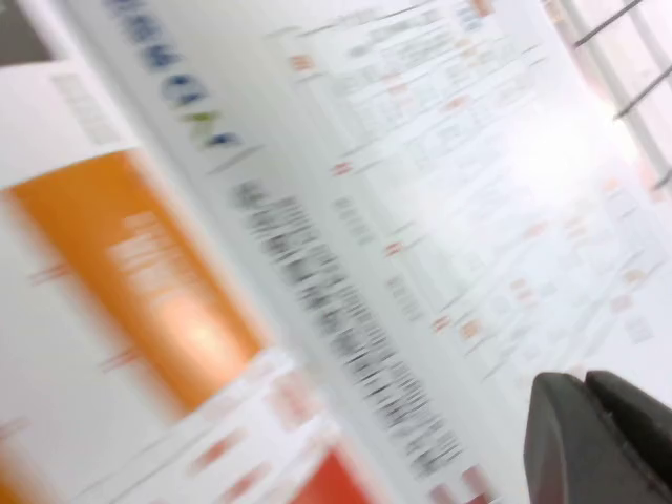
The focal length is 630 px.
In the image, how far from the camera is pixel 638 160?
13.02 inches

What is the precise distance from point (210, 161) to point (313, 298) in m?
0.060

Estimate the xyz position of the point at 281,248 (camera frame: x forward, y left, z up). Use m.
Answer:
(0.223, 0.018, 0.004)

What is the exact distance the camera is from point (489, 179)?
0.273 metres

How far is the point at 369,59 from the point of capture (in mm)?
254

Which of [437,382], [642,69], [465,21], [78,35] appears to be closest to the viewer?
[78,35]

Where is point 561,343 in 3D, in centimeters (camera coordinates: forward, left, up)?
(27.3, -9.8, -3.6)

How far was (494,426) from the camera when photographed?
0.820ft

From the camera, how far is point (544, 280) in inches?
10.86

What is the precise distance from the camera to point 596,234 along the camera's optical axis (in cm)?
29.7

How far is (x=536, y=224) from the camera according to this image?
0.920ft

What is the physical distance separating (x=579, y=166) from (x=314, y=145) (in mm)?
140

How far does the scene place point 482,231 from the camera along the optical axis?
0.869ft

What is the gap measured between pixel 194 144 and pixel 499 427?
0.518 ft

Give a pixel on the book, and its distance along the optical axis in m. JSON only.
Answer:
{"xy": [420, 210], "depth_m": 0.251}

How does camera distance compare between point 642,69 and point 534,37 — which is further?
point 642,69

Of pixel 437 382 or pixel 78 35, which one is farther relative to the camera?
pixel 437 382

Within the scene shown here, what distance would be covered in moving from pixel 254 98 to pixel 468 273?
0.357 feet
